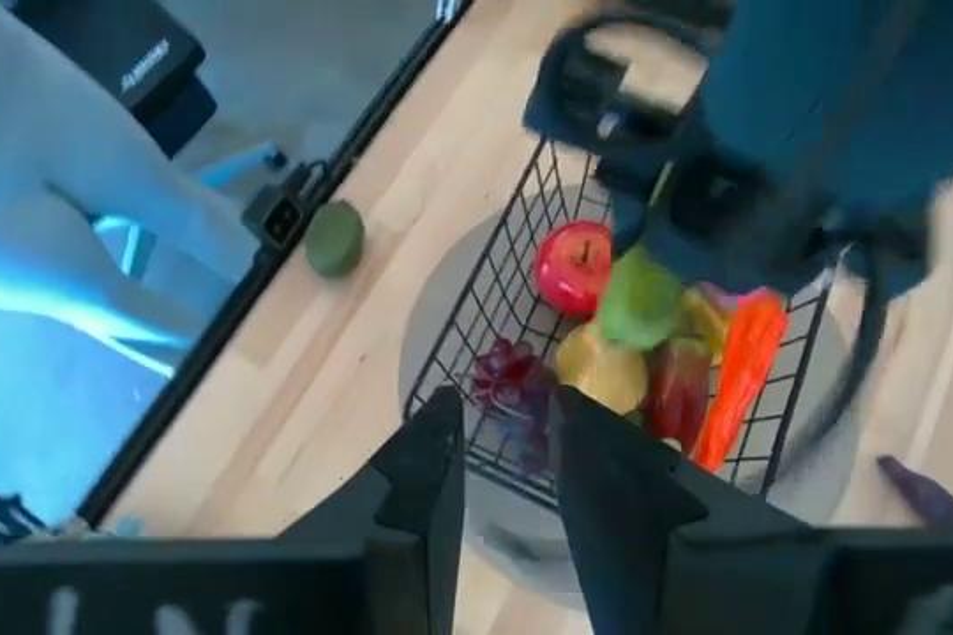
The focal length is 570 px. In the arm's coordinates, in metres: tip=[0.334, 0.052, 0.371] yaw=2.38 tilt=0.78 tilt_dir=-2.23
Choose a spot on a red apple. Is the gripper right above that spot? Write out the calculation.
Red apple: pixel (574, 253)
Going straight down, the gripper lands at: (515, 528)
Offset right in the image ≈ 0.057 m
Offset up in the image ≈ 0.206 m
Image right, in the arm's axes = (cos(yaw), sin(yaw)) = (cos(2.38), sin(2.38)) = (-0.724, 0.690)
Image up, in the arm's axes = (-sin(yaw), cos(yaw)) = (-0.690, -0.724)
Move = offset right × image right + offset up × image up = 0.057 × (-0.724, 0.690) + 0.206 × (-0.690, -0.724) = (-0.183, -0.110) m
New position = tip + move = (0.334, 0.052) + (-0.183, -0.110) = (0.151, -0.058) m
Length of the move = √((-0.183)² + (-0.110)²) = 0.214 m
Lined up (within 0.02 m)? 0.214 ≥ 0.02, so no
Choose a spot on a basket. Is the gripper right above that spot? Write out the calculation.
Basket: pixel (503, 318)
Going straight down, the gripper lands at: (515, 528)
Offset right in the image ≈ -0.003 m
Offset up in the image ≈ 0.183 m
Image right, in the arm's axes = (cos(yaw), sin(yaw)) = (cos(2.38), sin(2.38)) = (-0.724, 0.690)
Image up, in the arm's axes = (-sin(yaw), cos(yaw)) = (-0.690, -0.724)
Move = offset right × image right + offset up × image up = -0.003 × (-0.724, 0.690) + 0.183 × (-0.690, -0.724) = (-0.124, -0.135) m
New position = tip + move = (0.334, 0.052) + (-0.124, -0.135) = (0.210, -0.083) m
Length of the move = √((-0.124)² + (-0.135)²) = 0.183 m
Lined up (within 0.02 m)? 0.183 ≥ 0.02, so no
